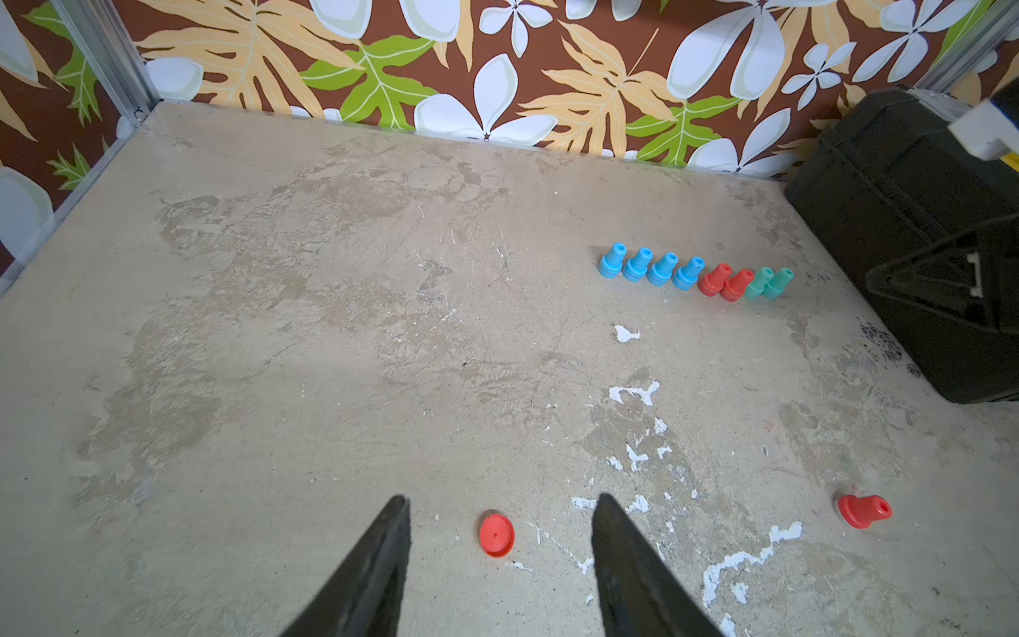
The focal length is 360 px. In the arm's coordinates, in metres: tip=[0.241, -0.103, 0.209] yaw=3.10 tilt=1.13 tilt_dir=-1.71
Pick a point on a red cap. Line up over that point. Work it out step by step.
Red cap: pixel (497, 536)
Going straight down, the gripper lands at: (447, 568)
Offset right in the image: about 0.036 m
Offset up in the image: about 0.020 m
Image right, in the arm's axes = (cos(yaw), sin(yaw)) = (cos(3.10), sin(3.10)) = (-0.999, 0.042)
Image up, in the arm's axes = (-sin(yaw), cos(yaw)) = (-0.042, -0.999)
Move = offset right * image right + offset up * image up = 0.036 * (-0.999, 0.042) + 0.020 * (-0.042, -0.999) = (-0.037, -0.018) m
Target = tip + move = (0.241, -0.103) + (-0.037, -0.018) = (0.204, -0.121) m
Distance to move = sqrt((-0.037)^2 + (-0.018)^2) = 0.041 m
Lined up to begin with (within 0.02 m)? 0.041 >= 0.02, so no
